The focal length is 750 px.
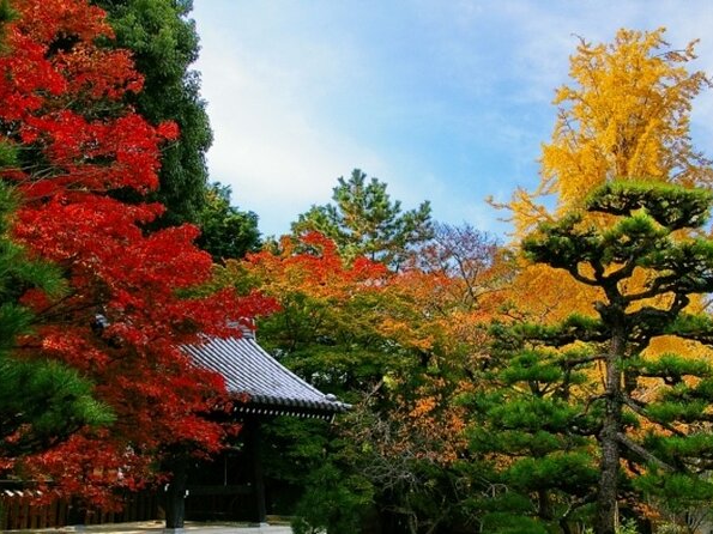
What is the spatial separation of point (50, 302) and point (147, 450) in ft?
10.4

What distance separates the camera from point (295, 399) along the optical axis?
1230cm

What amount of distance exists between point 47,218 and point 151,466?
5.42 meters

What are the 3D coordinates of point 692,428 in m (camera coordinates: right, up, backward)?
(5.72, -2.75, -12.78)

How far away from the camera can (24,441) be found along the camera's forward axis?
458cm

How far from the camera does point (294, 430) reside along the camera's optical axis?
1481cm

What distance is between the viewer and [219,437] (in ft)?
35.8

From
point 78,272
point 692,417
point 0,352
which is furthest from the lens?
point 78,272

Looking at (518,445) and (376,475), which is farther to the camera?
(376,475)

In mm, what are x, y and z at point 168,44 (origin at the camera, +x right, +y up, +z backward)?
(-3545, 4187, -14112)

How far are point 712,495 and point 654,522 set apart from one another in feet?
44.6

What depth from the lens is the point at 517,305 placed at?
12.4 meters

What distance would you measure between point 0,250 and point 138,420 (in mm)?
4271

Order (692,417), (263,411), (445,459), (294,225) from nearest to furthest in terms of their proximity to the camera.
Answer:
(692,417) → (263,411) → (445,459) → (294,225)

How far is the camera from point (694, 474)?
19.7 feet

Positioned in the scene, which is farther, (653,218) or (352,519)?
(352,519)

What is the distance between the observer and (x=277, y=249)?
29.1m

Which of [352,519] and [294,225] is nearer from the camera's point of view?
[352,519]

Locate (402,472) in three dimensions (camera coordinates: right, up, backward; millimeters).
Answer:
(877, -3962, -14447)

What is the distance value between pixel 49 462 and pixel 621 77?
34.8ft

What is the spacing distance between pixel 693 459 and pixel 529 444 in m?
1.45

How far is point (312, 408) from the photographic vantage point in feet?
41.3

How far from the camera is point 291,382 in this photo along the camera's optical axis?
44.4 feet
